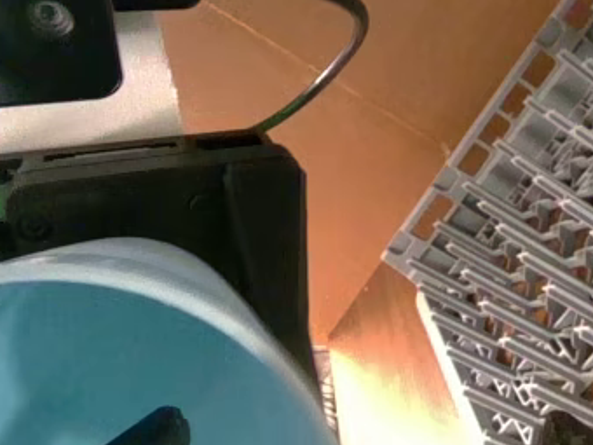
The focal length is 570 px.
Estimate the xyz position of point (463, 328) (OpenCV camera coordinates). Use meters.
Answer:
(0.176, 0.112, 0.582)

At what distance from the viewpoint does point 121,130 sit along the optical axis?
0.164m

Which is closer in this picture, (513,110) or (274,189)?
(274,189)

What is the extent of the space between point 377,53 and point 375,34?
26 millimetres

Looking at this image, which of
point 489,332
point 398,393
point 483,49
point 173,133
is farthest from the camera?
point 483,49

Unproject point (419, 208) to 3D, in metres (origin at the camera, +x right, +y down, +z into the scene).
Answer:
(0.145, -0.016, 0.654)

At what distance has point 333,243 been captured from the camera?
0.920m

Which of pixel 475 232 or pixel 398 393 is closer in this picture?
pixel 475 232

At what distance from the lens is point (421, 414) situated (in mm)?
637

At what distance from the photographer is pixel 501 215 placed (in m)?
0.558

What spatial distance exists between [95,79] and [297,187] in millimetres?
52

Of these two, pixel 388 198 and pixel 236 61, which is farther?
pixel 388 198

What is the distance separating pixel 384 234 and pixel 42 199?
0.799m

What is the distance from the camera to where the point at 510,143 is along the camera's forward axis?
23.70 inches

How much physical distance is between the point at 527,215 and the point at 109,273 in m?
0.570

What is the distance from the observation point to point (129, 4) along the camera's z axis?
13.1 cm

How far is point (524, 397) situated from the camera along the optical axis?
476 millimetres

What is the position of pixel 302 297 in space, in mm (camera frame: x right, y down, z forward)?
(2, 18, 134)

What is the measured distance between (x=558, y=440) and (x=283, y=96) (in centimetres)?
76.8

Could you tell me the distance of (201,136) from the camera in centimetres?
16.6

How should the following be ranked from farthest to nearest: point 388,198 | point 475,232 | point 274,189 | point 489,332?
1. point 388,198
2. point 475,232
3. point 489,332
4. point 274,189

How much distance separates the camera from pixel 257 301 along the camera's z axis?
13.0 centimetres

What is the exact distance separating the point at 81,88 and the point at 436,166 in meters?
0.769
